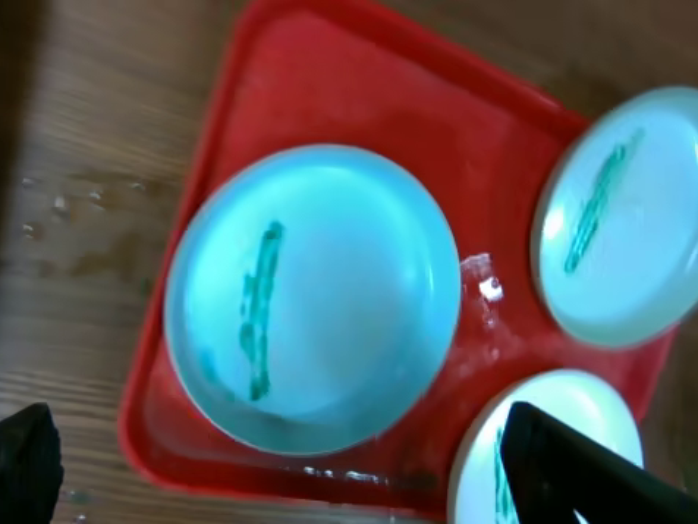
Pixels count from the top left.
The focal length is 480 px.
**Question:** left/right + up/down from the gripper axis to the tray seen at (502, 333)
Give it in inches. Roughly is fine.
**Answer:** Right 6in and down 5in

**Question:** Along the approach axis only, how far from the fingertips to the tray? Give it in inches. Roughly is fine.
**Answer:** 9in

